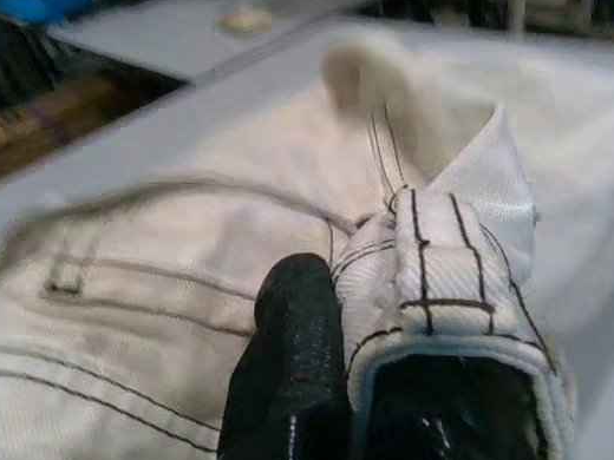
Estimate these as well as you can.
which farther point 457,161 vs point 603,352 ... point 603,352
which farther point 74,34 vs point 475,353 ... point 74,34
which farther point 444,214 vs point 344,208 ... point 344,208
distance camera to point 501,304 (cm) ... 6
